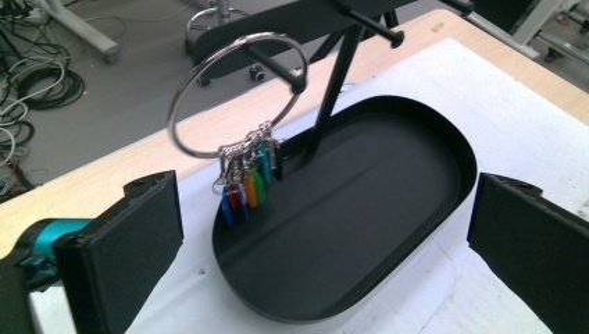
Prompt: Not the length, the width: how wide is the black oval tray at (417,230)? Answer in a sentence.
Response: That'd be about 13.2 centimeters.

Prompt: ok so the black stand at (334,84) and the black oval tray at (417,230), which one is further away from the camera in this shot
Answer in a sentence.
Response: The black oval tray is the more distant one.

